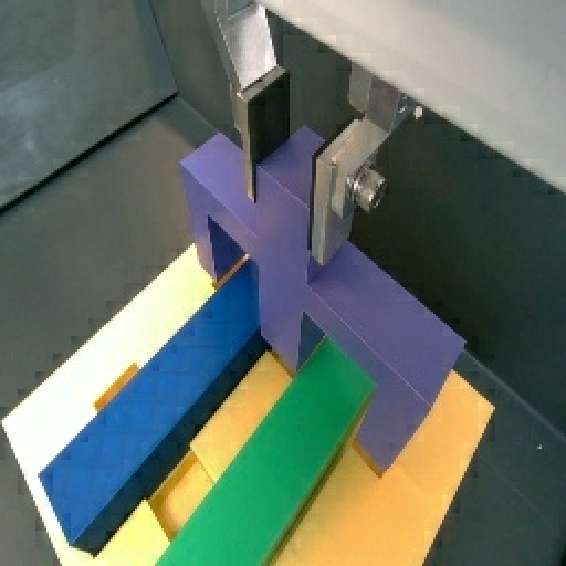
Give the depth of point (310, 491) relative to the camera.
Maybe 7.2in.
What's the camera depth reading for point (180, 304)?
Point (180, 304) sits about 10.3in away.
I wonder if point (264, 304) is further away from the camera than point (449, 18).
yes
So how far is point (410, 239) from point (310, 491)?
roughly 7.8in
